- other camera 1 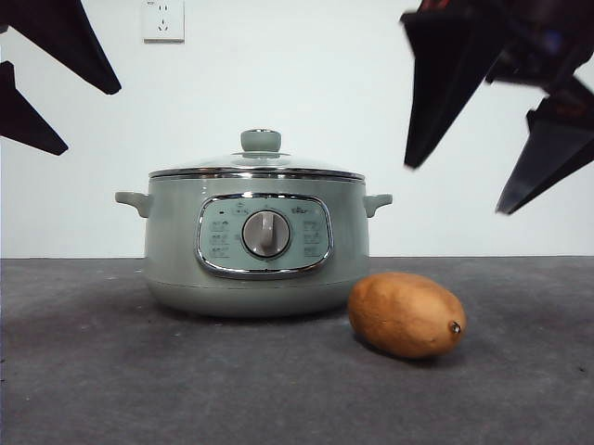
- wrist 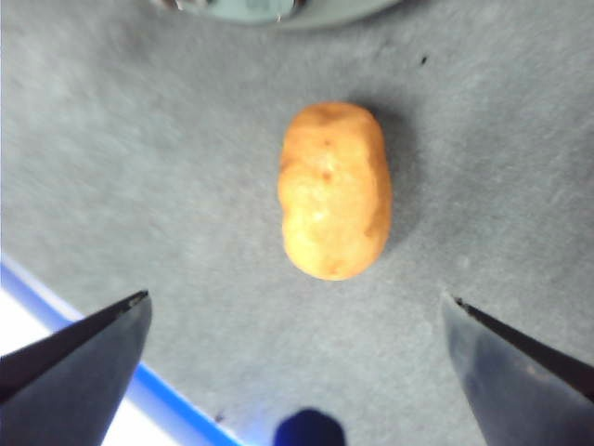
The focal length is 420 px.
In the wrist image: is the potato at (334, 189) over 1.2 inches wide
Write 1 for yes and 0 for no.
1

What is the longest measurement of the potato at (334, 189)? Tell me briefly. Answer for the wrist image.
Somewhere around 3.6 inches.

